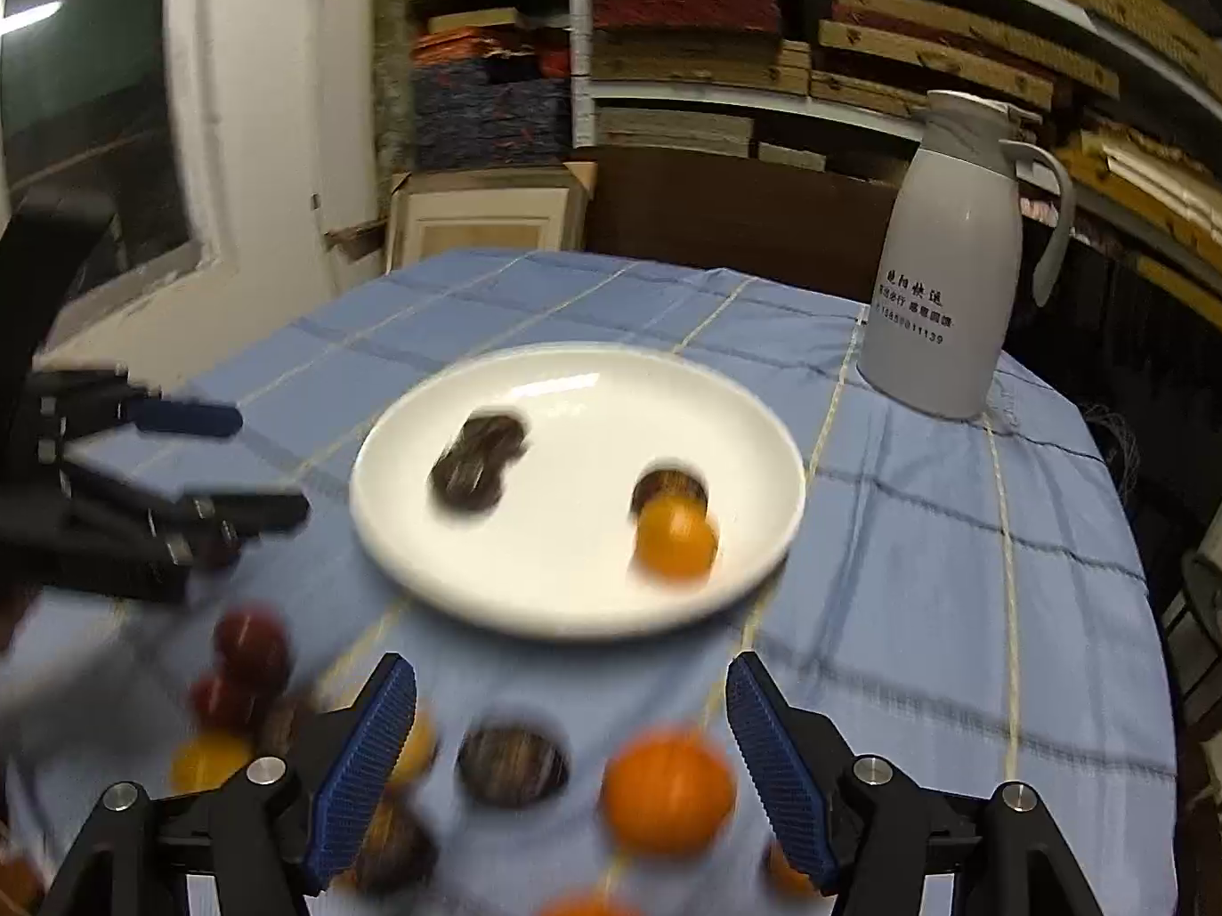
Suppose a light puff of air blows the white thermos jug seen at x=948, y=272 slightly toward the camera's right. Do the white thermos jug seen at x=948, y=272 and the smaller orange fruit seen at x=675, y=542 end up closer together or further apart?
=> further apart
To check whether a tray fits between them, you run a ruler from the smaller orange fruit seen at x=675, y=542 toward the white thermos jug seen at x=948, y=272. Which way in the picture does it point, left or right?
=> right
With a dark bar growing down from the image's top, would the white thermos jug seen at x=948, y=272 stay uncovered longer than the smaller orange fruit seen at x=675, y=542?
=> no
